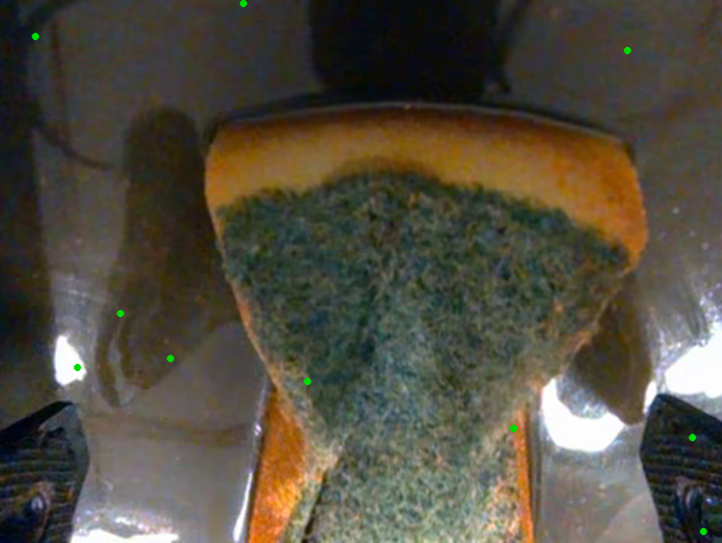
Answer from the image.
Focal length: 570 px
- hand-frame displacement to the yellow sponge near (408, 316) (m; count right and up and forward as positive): +0.01, +0.03, -0.01
